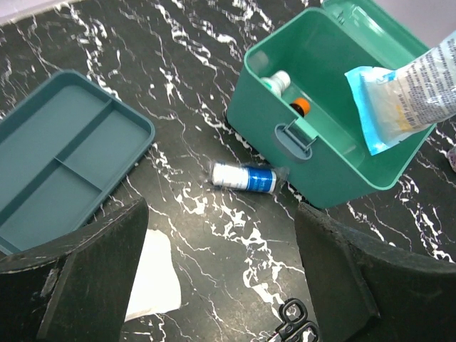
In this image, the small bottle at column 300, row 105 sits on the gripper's right.
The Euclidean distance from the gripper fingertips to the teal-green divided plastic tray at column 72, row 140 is 27.4 centimetres.
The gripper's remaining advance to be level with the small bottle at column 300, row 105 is 25.8 centimetres.
